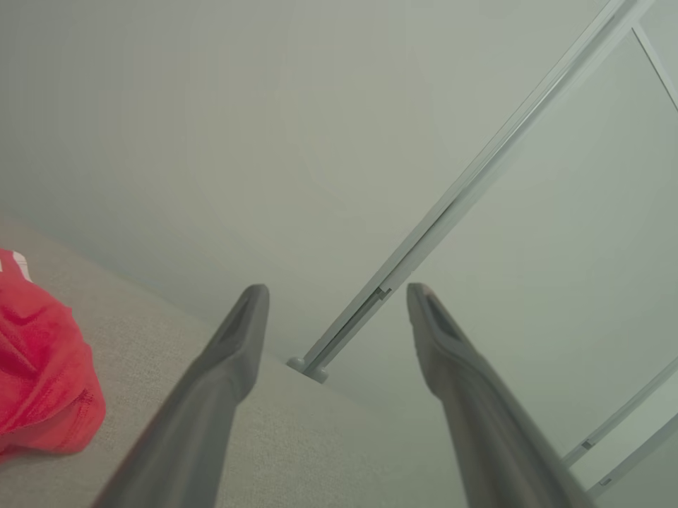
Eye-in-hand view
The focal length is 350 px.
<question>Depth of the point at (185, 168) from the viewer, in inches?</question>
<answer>approximately 24.3 in</answer>
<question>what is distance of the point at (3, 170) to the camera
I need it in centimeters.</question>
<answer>approximately 55.6 cm</answer>
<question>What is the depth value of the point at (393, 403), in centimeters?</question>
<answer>approximately 91.6 cm</answer>
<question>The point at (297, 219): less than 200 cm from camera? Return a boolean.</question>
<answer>true</answer>
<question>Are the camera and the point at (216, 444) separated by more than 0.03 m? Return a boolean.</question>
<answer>true</answer>
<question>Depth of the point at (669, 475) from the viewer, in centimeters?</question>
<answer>approximately 107.8 cm</answer>
